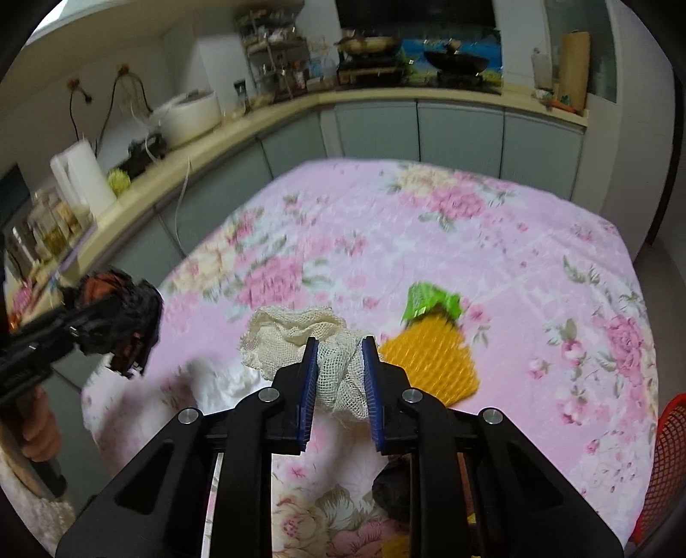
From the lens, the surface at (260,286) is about 11.7 in away.
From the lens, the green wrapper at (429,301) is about 8.0 in away.
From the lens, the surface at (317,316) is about 5.6 in away.
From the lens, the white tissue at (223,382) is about 8.6 in away.
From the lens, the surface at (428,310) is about 7.7 in away.
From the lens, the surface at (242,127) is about 26.9 in away.
